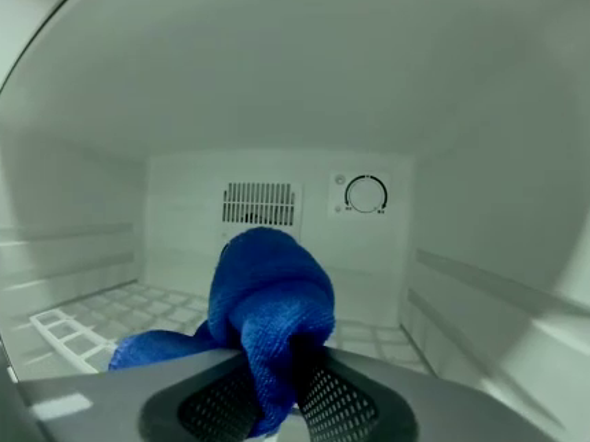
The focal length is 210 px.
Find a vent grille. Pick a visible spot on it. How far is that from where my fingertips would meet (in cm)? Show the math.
Where the fingertips would meet: at (272, 340), depth ≈ 10.7 cm
Vent grille: at (249, 203), depth ≈ 23.8 cm
Forward = object depth − fingertip depth = 23.8 − 10.7 = 13.1 cm
Right of the fingertips ≈ -3.5 cm
Down from the fingertips ≈ -9.9 cm
Distance = √(forward² + right² + down²) = √(13.1² + (-3.5)² + (-9.9)²) = 16.8 cm
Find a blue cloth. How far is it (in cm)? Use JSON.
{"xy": [270, 299], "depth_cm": 8.2}
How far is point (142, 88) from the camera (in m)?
0.102
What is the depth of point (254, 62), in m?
0.090
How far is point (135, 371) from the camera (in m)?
0.056
